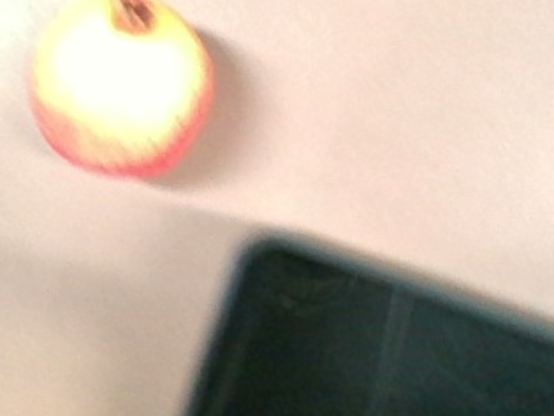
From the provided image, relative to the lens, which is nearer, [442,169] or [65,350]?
[442,169]

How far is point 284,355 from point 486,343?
9.7 centimetres

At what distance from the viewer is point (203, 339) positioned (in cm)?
34.4

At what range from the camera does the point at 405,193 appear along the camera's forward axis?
32.8 cm

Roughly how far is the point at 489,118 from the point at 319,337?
132 mm

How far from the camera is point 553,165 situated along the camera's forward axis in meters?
0.321

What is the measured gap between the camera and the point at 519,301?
328mm

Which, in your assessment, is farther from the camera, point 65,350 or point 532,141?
point 65,350

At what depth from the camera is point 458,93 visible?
1.057 feet

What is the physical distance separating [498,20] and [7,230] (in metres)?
0.262

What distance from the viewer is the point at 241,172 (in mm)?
335

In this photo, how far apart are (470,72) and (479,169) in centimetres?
4.5

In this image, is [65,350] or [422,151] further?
[65,350]

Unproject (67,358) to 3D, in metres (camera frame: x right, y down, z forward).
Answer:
(-0.111, 0.080, 0.353)

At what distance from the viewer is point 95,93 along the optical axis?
26.4 centimetres

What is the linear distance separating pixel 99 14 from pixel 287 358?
18.3 cm

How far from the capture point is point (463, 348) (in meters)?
0.329

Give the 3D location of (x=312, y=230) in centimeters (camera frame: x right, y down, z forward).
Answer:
(1.7, 1.1, 33.4)

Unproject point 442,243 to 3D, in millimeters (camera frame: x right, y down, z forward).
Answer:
(78, 17, 329)

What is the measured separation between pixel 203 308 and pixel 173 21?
0.144 meters

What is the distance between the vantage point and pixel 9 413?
35.9 cm
